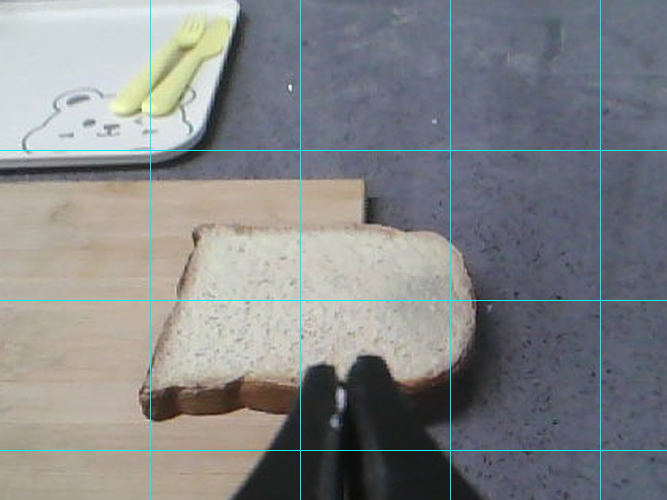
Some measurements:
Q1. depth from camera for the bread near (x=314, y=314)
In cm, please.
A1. 34.9 cm.

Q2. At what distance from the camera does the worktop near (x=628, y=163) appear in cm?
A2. 47.7 cm.

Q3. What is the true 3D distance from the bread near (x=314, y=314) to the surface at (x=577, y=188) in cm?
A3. 20.1 cm.

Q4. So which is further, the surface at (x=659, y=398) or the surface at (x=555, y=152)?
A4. The surface at (x=555, y=152).

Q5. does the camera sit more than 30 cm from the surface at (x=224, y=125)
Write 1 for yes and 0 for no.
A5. 1

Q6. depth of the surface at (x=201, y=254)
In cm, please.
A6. 38.4 cm.

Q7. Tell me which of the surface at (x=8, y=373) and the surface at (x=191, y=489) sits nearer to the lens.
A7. The surface at (x=191, y=489).

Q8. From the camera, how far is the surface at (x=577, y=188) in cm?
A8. 46.1 cm.

